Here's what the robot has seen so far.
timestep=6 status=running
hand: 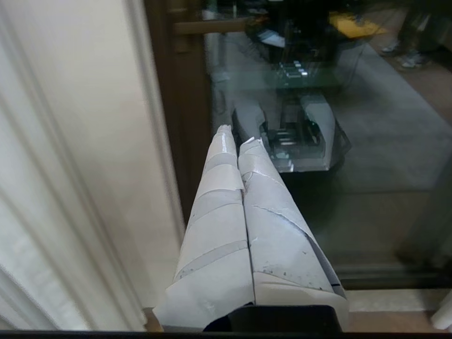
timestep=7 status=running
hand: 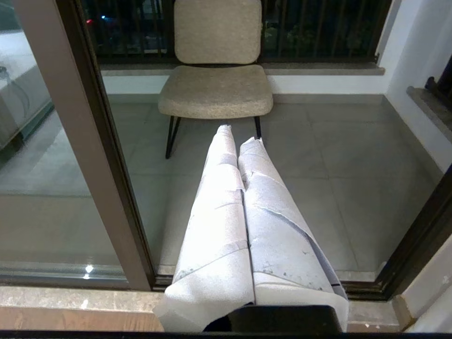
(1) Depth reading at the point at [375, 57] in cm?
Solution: Looks like 224.2 centimetres.
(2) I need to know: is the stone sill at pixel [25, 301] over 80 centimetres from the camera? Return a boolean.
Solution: True
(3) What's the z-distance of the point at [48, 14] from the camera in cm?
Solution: The point at [48, 14] sits about 54.1 centimetres away.
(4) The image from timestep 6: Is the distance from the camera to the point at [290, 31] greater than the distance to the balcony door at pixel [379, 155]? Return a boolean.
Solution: False
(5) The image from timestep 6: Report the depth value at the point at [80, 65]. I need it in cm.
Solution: 53.2 centimetres, roughly.
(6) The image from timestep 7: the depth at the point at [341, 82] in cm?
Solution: 229.2 centimetres, roughly.
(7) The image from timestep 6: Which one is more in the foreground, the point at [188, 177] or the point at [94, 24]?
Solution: It's the point at [94, 24].
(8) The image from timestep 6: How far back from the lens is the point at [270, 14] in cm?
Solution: Roughly 59.5 centimetres from the viewpoint.
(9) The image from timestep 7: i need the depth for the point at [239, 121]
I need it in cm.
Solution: Maybe 215.8 centimetres.
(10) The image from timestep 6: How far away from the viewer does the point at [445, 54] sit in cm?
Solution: Roughly 66.1 centimetres from the viewpoint.
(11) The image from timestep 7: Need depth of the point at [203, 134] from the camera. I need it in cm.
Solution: Its depth is about 208.9 centimetres.
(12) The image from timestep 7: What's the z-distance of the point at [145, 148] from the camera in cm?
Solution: Maybe 199.2 centimetres.
